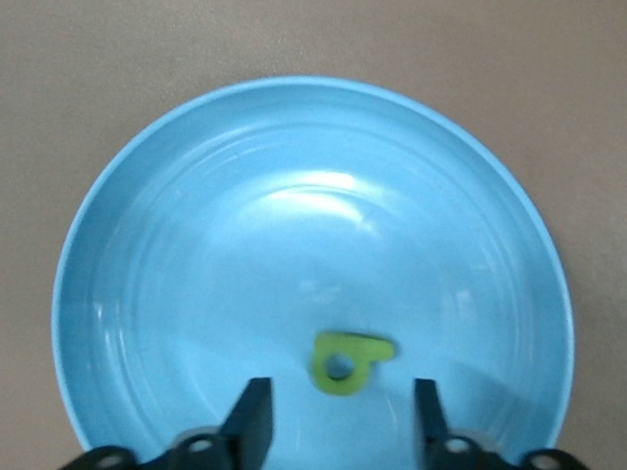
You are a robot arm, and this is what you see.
**Can you see the blue plate?**
Yes.

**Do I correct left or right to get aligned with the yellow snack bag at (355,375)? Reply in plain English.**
No yellow snack bag in view, so I can't say.

**At which pixel can you see the small green letter, and how far away, in cm?**
(346,363), 20 centimetres

